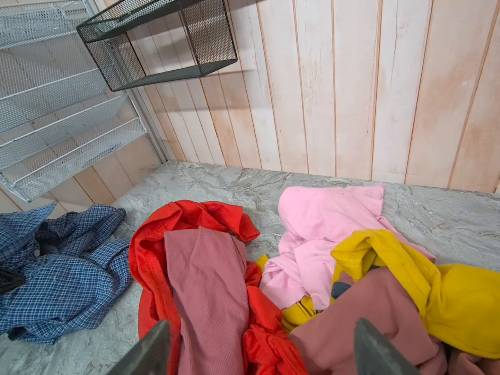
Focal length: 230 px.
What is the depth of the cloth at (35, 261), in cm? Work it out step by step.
Real size ≈ 21.7 cm
Opposite edges: (31, 210), (44, 343)
Size in pixels = √((44 - 31)² + (343 - 210)²) = 134 px
Distance from the camera = focal length · real size / size in pixels = 230 · 21.7 / 134 = 37.2 cm
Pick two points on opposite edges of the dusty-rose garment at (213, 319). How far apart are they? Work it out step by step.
Real size ≈ 8.2 cm
Opposite edges: (180, 320), (248, 318)
Size in pixels = √((248 - 180)² + (320 - 318)²) = 68 px
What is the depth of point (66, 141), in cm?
59.5
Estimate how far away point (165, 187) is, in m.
0.683
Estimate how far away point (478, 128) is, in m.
0.374
